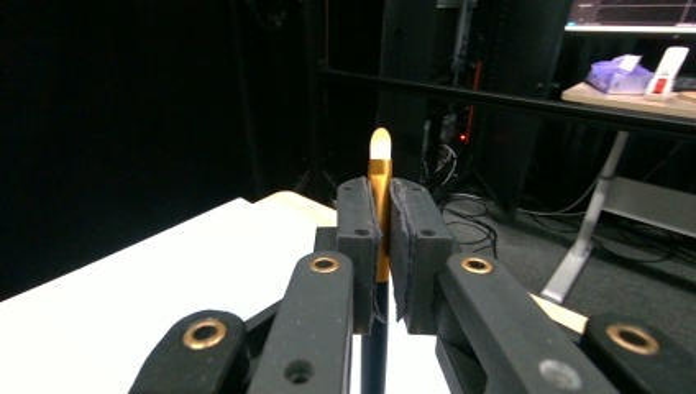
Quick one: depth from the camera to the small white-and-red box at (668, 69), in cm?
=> 88.5 centimeters
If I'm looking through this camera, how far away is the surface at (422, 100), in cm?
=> 149.1 centimeters
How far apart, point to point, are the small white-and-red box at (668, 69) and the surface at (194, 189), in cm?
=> 139.3 centimeters
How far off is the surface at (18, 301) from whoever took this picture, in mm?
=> 403 millimeters
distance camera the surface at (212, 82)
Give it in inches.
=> 44.9 inches
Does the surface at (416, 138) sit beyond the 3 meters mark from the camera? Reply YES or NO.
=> NO
